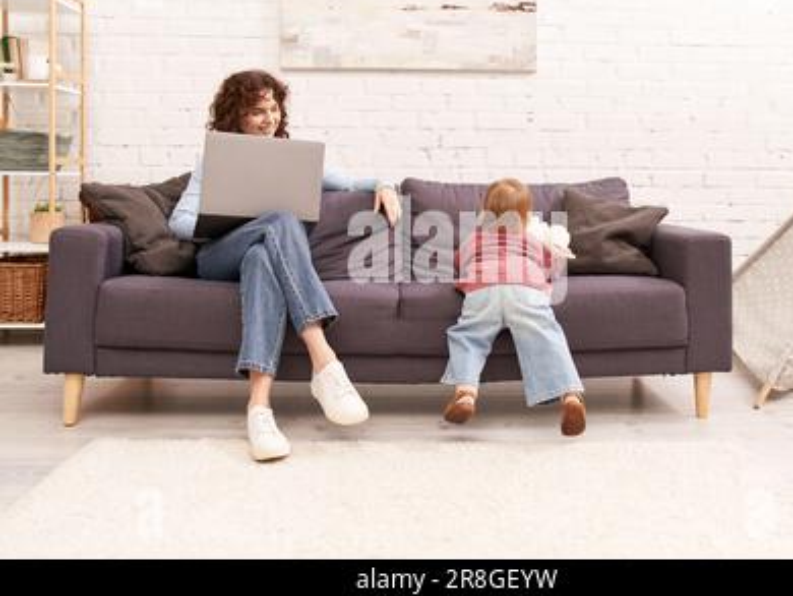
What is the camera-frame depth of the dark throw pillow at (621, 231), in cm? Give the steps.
Edge pixels: (563, 209), (668, 209)
Actual size parallel to the image plane ≈ 33.1 cm
Size in pixels = 668 - 563 = 105 px
Focal length ≈ 950 px
Distance from the camera = focal length * actual size / size in pixels = 950 * 33.1 / 105 = 299.5 cm
